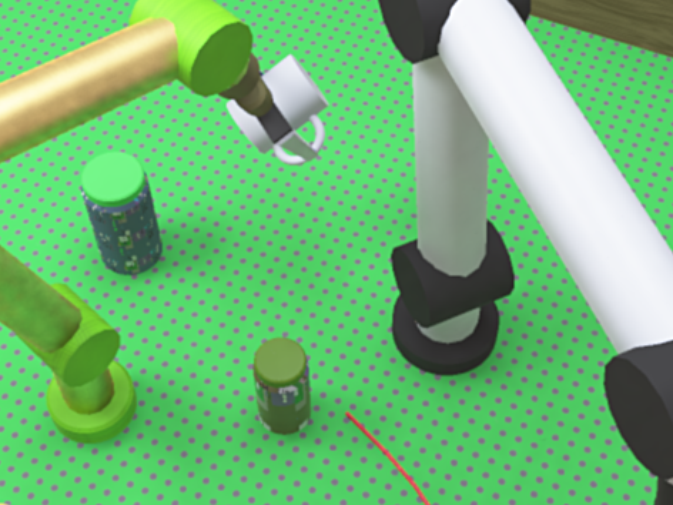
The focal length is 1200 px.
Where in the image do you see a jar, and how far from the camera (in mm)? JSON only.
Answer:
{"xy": [283, 385], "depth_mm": 1251}

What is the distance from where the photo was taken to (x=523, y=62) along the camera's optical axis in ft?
3.186

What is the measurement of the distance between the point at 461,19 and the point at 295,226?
55.9 centimetres

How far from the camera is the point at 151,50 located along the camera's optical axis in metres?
1.006

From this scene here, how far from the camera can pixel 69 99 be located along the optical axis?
3.171 feet

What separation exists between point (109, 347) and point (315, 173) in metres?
0.436

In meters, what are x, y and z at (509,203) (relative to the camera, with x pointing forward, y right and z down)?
(1.530, 0.220, -0.062)

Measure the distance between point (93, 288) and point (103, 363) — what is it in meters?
0.235

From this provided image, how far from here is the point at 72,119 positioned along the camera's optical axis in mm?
975

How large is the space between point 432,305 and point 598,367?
25.1cm

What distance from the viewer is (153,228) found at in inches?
56.21

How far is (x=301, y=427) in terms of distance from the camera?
4.398ft

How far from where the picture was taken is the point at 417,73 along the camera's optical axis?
1.098 m

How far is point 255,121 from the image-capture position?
1283 mm

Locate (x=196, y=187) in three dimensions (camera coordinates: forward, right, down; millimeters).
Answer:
(1548, -181, -83)
